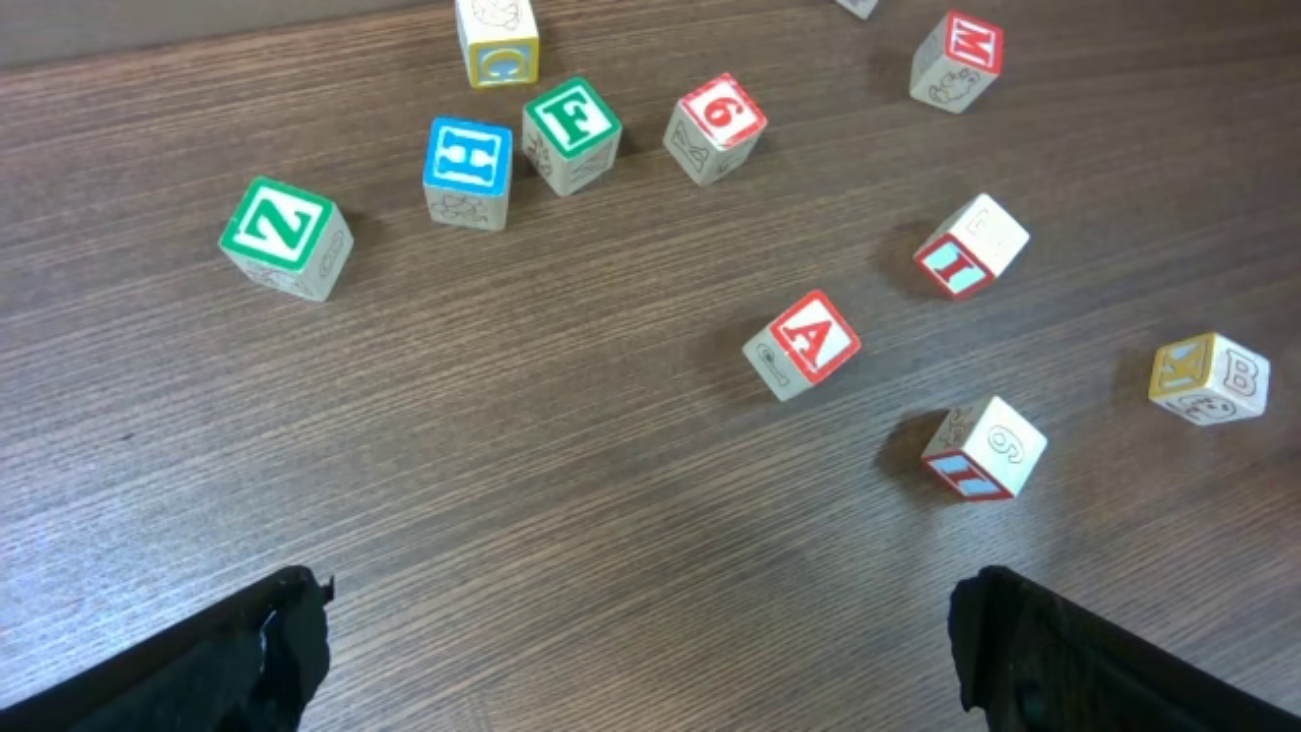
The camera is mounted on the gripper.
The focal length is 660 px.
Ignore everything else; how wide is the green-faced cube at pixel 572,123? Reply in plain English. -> About 1.5 in, judging by the image.
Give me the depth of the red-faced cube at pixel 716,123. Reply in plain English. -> I'd say 10.7 in.
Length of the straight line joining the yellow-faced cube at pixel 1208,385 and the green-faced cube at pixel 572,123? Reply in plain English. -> 11.7 in or so.
